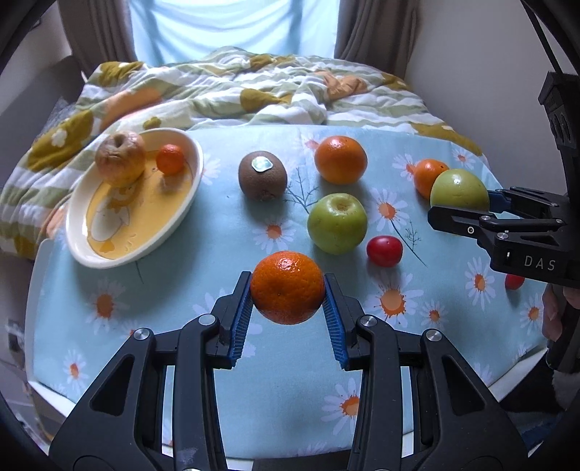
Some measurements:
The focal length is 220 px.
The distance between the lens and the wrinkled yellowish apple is 18.9 cm.
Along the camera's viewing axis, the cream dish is 18.8 cm out.
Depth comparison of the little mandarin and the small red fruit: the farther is the little mandarin.
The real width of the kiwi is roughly 4.9 cm.
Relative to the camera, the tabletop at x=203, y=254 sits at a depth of 20.0 cm.
